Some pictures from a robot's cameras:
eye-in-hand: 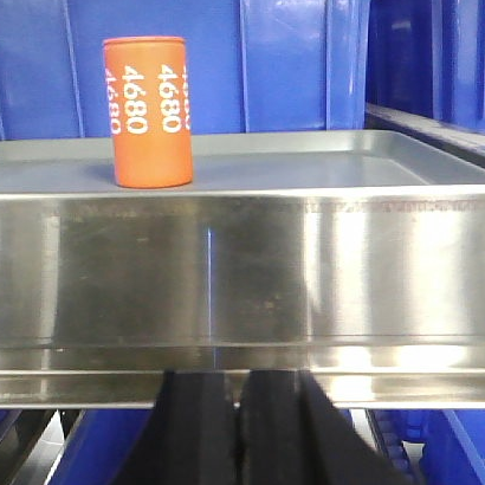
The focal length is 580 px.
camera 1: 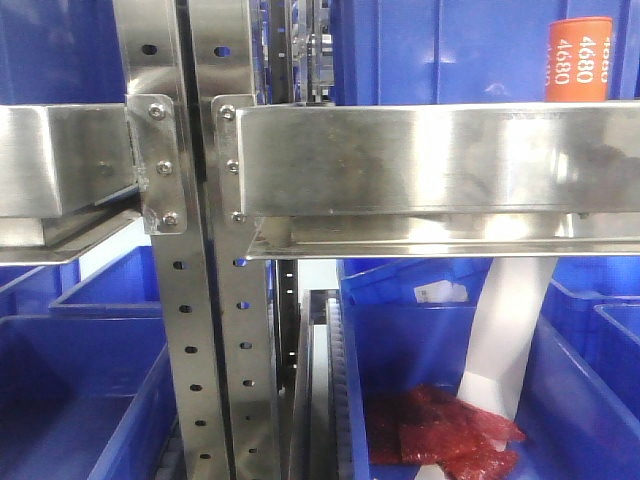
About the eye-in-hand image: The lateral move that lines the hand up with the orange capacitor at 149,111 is 4.3cm left.
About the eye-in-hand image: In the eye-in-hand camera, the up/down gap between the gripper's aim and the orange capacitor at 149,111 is 2.5cm up.
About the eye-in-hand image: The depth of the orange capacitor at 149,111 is 32.5cm.
